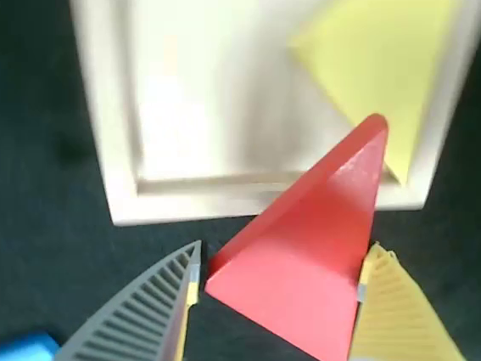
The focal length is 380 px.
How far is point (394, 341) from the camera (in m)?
0.089
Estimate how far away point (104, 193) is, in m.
0.157
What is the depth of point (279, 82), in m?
0.143
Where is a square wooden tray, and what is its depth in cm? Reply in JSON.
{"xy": [114, 147], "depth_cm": 14.9}
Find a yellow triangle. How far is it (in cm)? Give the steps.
Position in the image: (381, 53)
Edge pixels: (291, 45), (432, 89)
Apparent span = √((432 - 291)² + (89 - 45)²) = 148 px
Real span ≈ 5.8 cm
Distance = focal length · real span / apparent span = 380 · 5.8 / 148 = 14.9 cm
